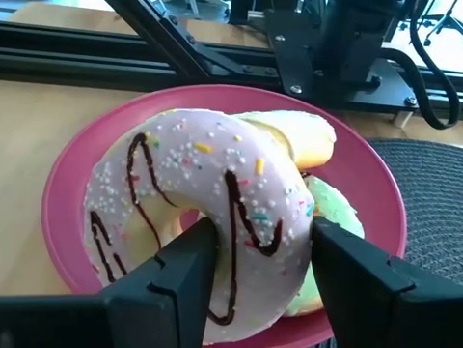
Looking through the camera, which side of the big pale-iced donut at (195, 160) does the green mini donut at (334, 208) sit on, right or left?
Answer: Right.
Turn the photo upside down with a half-turn. Is the big pale-iced donut at (195, 160) then to the right or left of the green mini donut at (334, 208)?
Answer: Right.
If the camera's far clipping plane were pulled steadily inward, which of the big pale-iced donut at (195, 160) or the green mini donut at (334, 208) would get clipped first?
Answer: The green mini donut.
